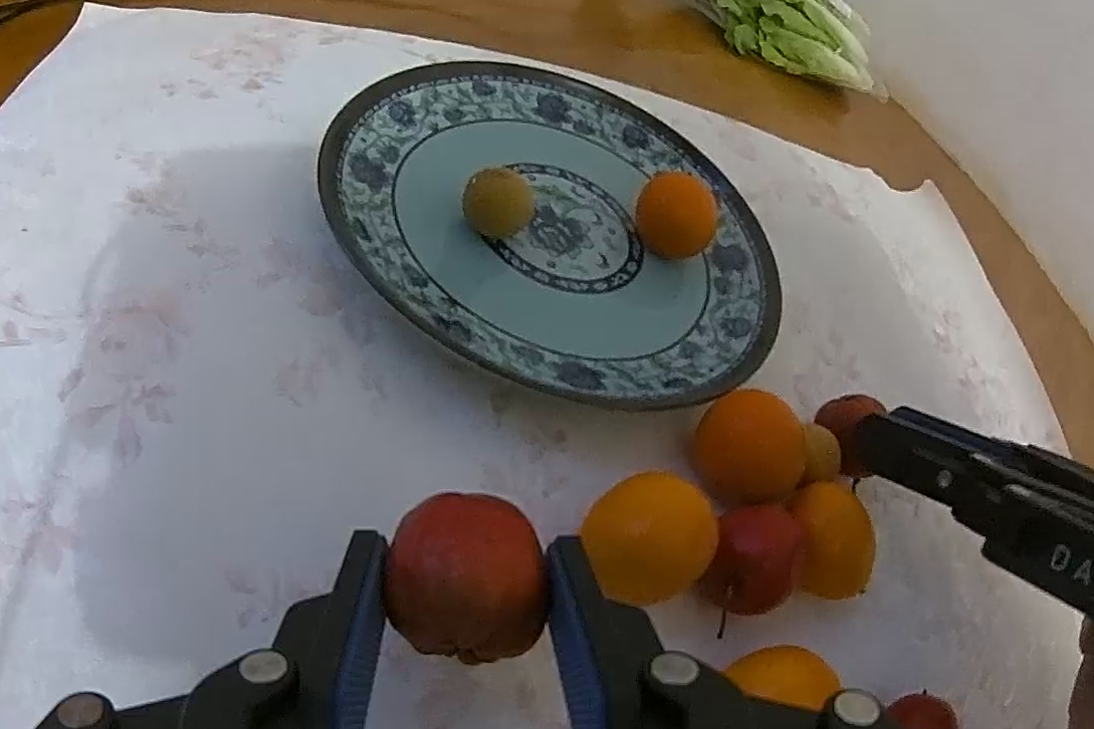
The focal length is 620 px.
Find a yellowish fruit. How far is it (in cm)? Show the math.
Pixel: (499, 201)
Opposite edges: (474, 175), (521, 230)
Size in the image = √((521 - 474)² + (230 - 175)²) = 72 px
True size ≈ 2.4 cm
Depth = focal length · true size / size in the image = 620 · 2.4 / 72 = 20.7 cm
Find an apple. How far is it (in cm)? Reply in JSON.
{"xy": [464, 574], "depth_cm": 10.4}
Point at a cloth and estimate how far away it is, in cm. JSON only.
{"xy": [14, 469], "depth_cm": 13.1}
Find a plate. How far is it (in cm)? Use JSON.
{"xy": [737, 349], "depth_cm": 19.7}
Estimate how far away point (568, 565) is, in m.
0.11
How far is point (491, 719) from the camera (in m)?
0.13
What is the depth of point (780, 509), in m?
0.15
